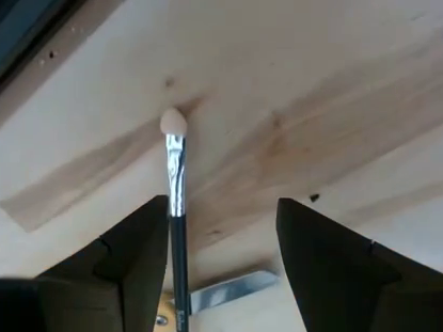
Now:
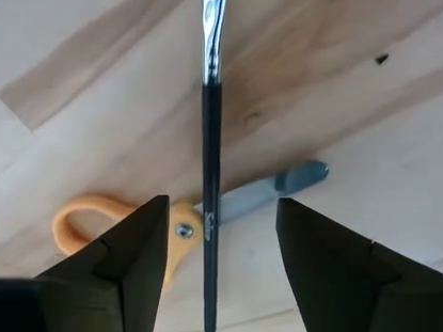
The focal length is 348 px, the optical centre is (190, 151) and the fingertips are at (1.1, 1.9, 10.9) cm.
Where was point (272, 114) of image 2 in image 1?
[229, 232]
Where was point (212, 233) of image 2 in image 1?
[183, 325]
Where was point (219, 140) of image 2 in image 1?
[186, 249]
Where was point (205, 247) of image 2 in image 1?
out of view
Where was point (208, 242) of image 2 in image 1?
out of view
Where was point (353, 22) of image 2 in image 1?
[290, 171]
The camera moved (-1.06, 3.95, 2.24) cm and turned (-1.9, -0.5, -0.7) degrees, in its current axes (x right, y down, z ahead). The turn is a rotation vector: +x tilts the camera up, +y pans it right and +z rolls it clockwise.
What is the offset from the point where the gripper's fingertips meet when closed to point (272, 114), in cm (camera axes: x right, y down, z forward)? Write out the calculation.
In image 1: (229, 232)
Lens distortion: small
Corrected for the turn = (229, 232) rotated by (1.9, 0.5, 0.7) degrees = (231, 220)
Disparity in y = 220 - 114 = 106 px
Pixels from centre = 220 - 151 = 69 px
Depth = (focal length × move down - pixels from centre × move ahead) / disparity = (348 × 3.95 - 69 × 2.24) / 106 = (1374.6 - 154.56) / 106 = 1220.04 / 106 = 11.5 cm
Right of the camera = (x - centre x) × depth / focal length = (272 - 190) × 11.5 / 348 = 2.7 cm
Down from the camera = (y - centre y) × depth / focal length = (114 - 151) × 11.5 / 348 = -1.2 cm
Offset = (right, down, depth) - fingertips = (2.7, -1.2, 11.5) - (1.1, 1.9, 10.9) = (1.6, -3.1, 0.6) cm
Between the fingers? no
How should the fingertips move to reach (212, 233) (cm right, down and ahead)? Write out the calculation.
In image 1: (183, 325)
Lens distortion: small
Corrected for the turn = (183, 325) rotated by (1.9, 0.5, 0.7) degrees = (184, 311)
Disparity in y = 311 - 233 = 78 px
Pixels from centre = 311 - 151 = 160 px
Depth = (focal length × move down - pixels from centre × move ahead) / disparity = (348 × 3.95 - 160 × 2.24) / 78 = (1374.6 - 358.4) / 78 = 1016.2 / 78 = 13.0 cm
Right of the camera = (x - centre x) × depth / focal length = (212 - 190) × 13.0 / 348 = 0.8 cm
Down from the camera = (y - centre y) × depth / focal length = (233 - 151) × 13.0 / 348 = 3.1 cm
Offset = (right, down, depth) - fingertips = (0.8, 3.1, 13.0) - (1.1, 1.9, 10.9) = (-0.3, 1.2, 2.1) cm
Between the fingers? no
